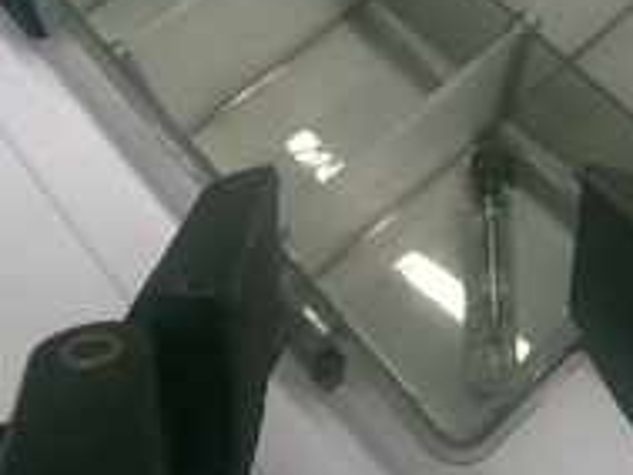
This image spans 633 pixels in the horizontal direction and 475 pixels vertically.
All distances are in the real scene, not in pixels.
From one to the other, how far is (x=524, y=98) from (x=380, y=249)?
0.152ft

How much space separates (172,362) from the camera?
7.4cm

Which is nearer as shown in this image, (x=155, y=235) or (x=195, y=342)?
(x=195, y=342)

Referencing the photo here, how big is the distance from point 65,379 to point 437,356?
105mm

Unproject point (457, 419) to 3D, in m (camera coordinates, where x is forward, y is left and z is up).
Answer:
(0.155, -0.030, -0.038)

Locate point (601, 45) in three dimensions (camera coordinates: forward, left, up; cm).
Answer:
(17.5, -7.1, 4.8)

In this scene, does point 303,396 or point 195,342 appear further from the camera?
point 303,396

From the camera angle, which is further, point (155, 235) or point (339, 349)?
point (155, 235)

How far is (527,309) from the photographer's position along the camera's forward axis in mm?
158

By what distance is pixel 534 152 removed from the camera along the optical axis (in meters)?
0.167

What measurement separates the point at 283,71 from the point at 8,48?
0.075m

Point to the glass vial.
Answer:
(487, 286)

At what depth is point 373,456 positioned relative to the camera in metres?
0.155

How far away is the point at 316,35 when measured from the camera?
18.2 centimetres

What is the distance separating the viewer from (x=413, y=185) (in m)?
0.164

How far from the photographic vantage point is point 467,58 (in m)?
0.167

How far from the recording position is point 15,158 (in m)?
0.185

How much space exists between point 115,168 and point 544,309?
0.350 ft
